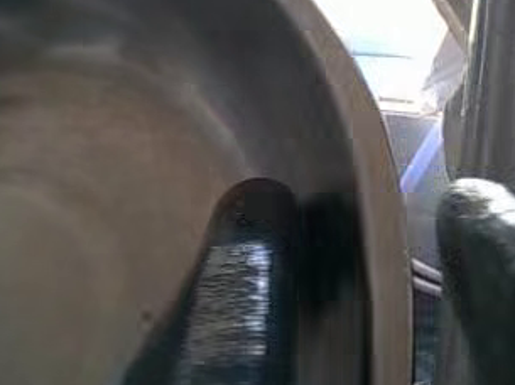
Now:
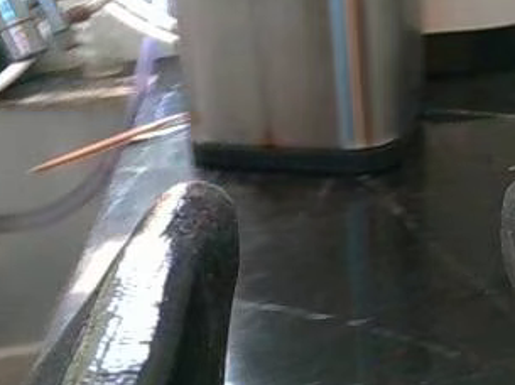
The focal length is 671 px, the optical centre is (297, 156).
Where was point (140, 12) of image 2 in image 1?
hidden
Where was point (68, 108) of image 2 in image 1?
hidden
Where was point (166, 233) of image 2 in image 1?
on the gripper
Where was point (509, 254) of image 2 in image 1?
on the gripper
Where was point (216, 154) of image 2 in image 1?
out of view
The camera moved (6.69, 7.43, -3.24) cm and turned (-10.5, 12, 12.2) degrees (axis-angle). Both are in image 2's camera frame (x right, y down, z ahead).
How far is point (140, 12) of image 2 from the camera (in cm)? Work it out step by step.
Match in image 1: hidden, so can't triangulate
Estimated depth ≈ 48.2 cm
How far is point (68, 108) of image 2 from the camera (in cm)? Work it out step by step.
Match in image 1: hidden, so can't triangulate
Estimated depth ≈ 51.5 cm
